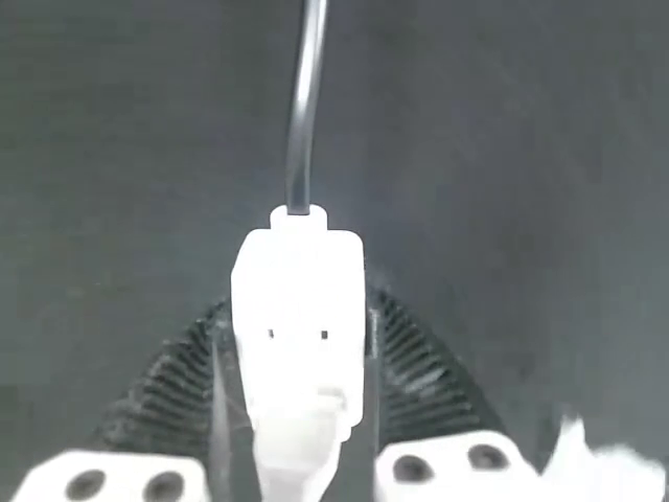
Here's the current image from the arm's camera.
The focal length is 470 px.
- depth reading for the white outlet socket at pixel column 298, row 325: 111 millimetres
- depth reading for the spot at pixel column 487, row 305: 189 millimetres
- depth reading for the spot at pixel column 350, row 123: 150 millimetres
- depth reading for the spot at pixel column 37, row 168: 145 millimetres
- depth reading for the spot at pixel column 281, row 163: 153 millimetres
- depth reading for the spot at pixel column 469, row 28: 141 millimetres
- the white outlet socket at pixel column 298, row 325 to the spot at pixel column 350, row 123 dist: 71 millimetres
